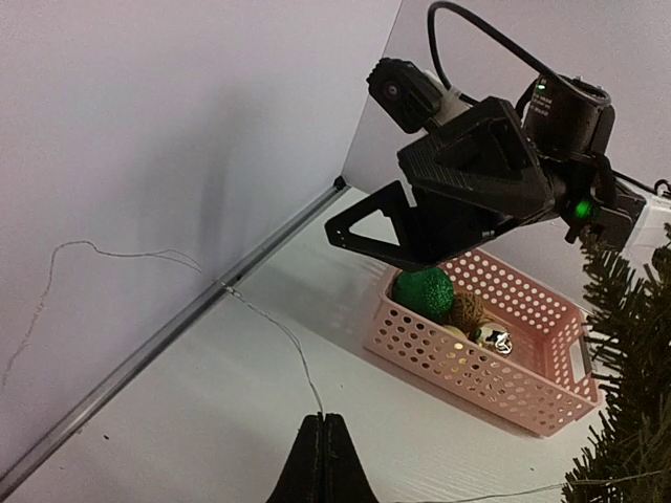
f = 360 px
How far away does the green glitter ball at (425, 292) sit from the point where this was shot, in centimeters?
40.0 cm

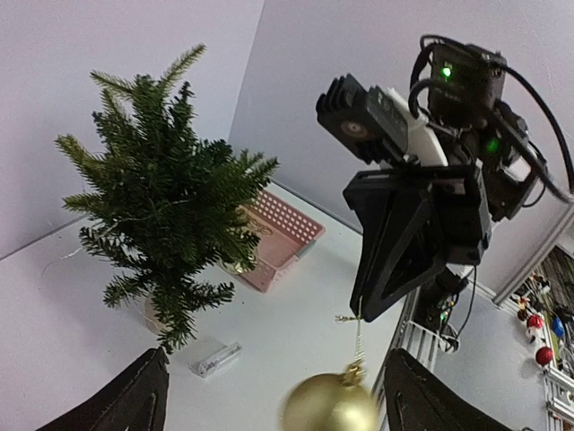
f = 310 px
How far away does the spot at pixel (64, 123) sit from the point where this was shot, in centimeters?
48.0 cm

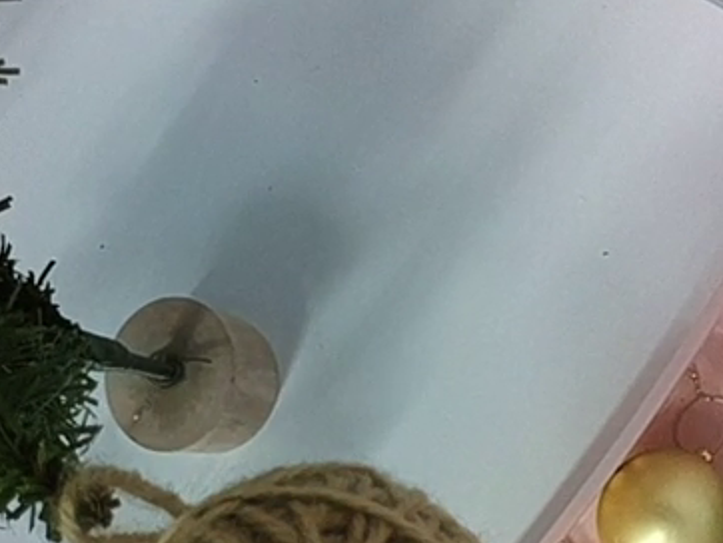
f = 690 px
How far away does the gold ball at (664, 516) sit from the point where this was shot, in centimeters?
23.4 cm

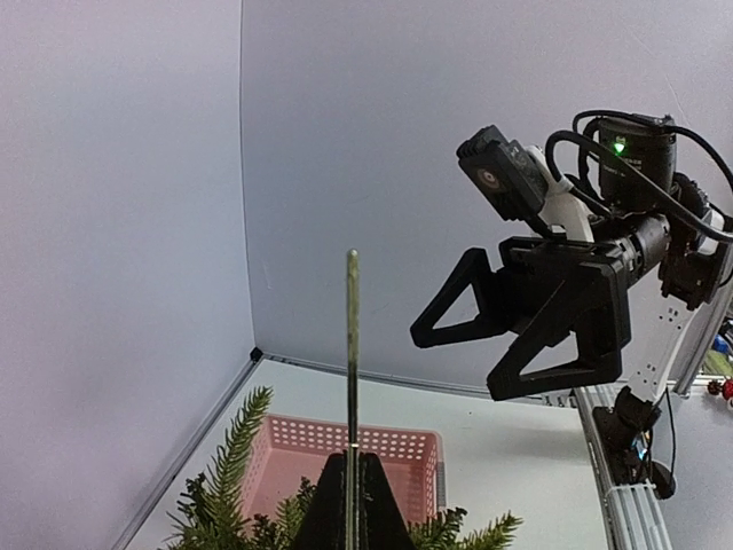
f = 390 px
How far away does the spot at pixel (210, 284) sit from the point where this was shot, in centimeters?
68.1 cm

